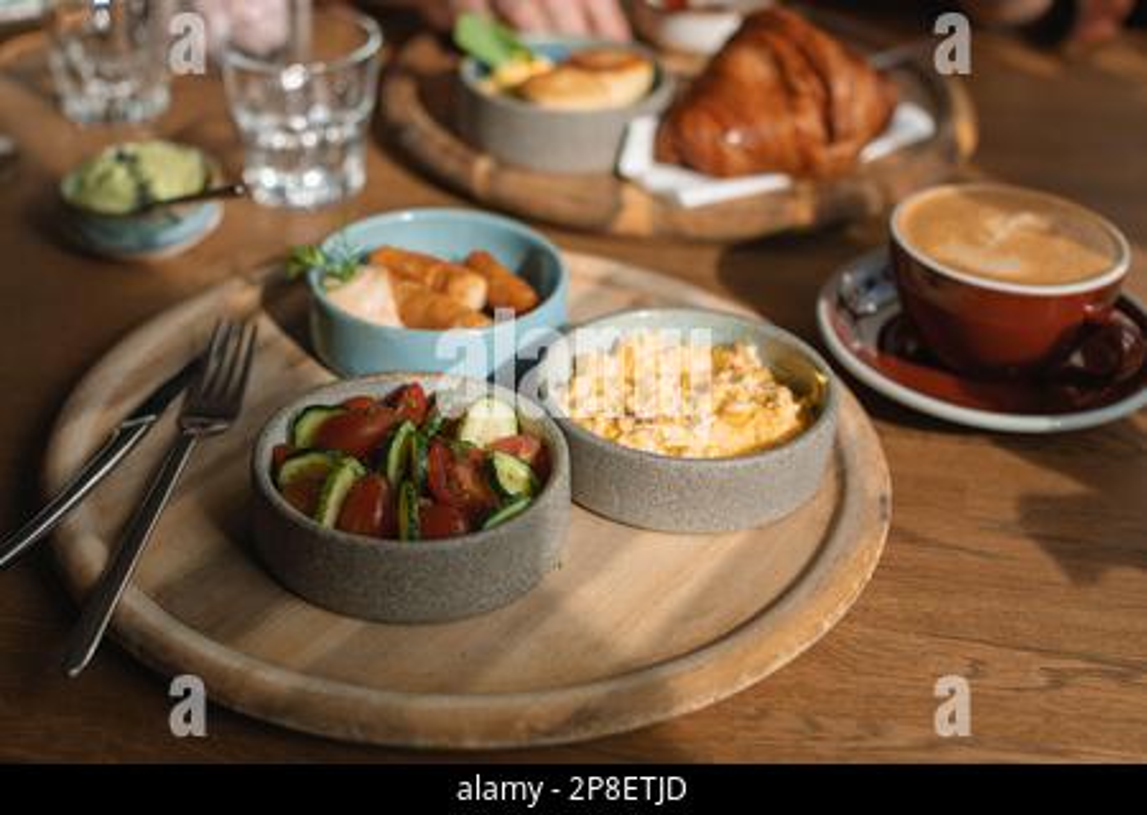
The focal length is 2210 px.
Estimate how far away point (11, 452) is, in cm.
91.8
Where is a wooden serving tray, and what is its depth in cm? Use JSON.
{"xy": [475, 668], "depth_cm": 79.4}
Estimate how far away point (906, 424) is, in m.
0.961
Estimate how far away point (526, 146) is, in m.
1.149
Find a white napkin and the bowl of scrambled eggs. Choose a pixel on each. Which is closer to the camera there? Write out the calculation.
White napkin: at (745, 187), depth ≈ 112.6 cm
Bowl of scrambled eggs: at (692, 418), depth ≈ 87.5 cm
Compare the depths: 87.5 < 112.6
Answer: bowl of scrambled eggs
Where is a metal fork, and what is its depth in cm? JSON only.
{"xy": [192, 429], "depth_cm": 89.9}
